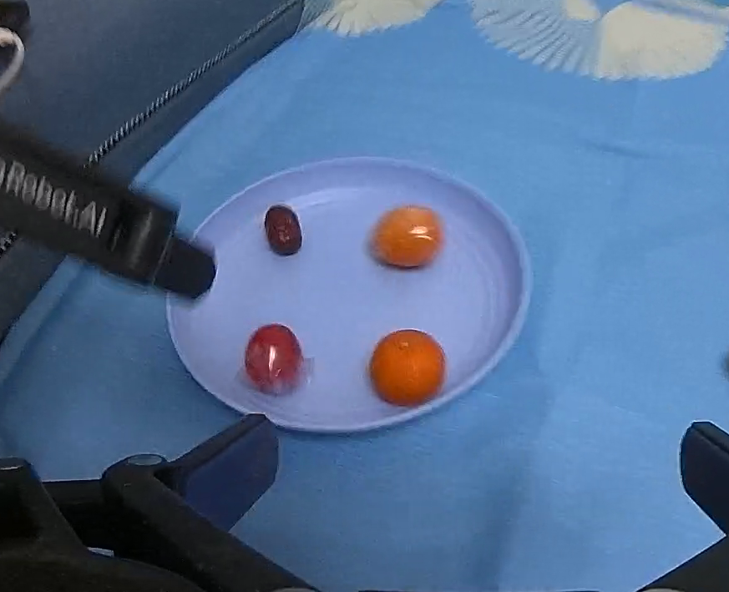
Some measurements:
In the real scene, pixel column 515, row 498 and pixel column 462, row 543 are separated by 3.2 cm, point to point.
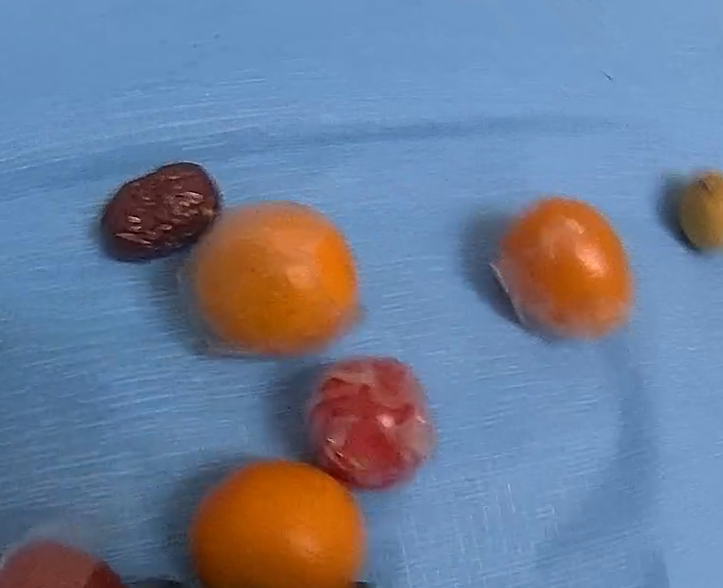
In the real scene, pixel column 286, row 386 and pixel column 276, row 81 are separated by 9.8 cm, point to point.
